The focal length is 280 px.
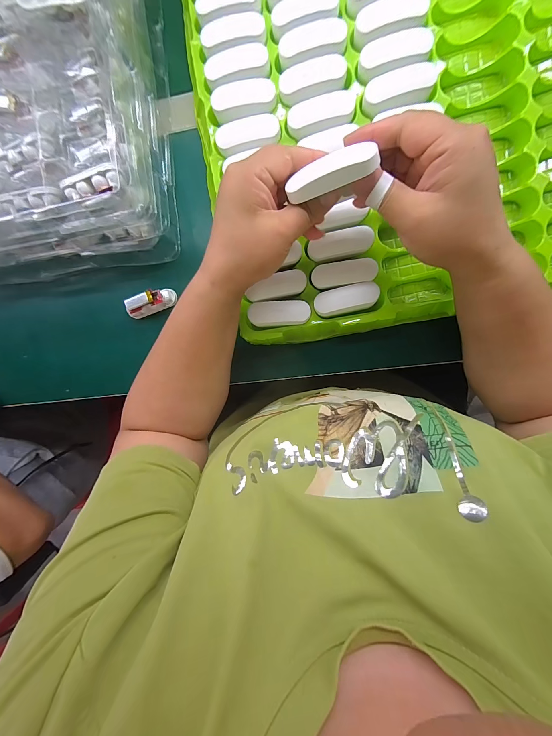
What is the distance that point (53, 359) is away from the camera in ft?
1.223

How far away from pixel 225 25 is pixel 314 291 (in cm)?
27.2

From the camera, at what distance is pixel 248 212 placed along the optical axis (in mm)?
206

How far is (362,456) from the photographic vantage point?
226 millimetres

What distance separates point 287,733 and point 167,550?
0.348ft

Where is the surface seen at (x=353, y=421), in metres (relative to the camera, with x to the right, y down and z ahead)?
(0.067, 0.046, 0.244)

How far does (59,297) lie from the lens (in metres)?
0.387

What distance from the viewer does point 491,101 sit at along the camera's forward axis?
0.279 m

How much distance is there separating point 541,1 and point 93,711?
0.644m

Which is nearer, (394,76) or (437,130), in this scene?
(437,130)

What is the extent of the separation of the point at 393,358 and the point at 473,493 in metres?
0.200

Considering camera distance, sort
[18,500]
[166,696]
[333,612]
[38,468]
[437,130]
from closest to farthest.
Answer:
[166,696], [333,612], [437,130], [18,500], [38,468]

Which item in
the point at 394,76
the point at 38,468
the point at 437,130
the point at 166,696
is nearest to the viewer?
the point at 166,696

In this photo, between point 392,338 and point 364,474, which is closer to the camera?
point 364,474

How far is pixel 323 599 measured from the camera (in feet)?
0.529

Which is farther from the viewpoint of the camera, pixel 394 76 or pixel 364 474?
pixel 394 76

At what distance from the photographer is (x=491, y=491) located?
0.176 m

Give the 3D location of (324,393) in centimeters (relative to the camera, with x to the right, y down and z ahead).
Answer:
(5.5, 2.9, 32.2)

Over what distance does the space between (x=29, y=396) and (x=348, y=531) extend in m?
0.433

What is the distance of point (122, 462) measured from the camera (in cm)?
26.0

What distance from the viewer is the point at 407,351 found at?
345 mm

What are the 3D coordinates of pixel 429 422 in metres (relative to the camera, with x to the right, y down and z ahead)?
(0.121, 0.043, 0.223)

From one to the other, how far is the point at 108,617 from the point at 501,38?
21.85 inches
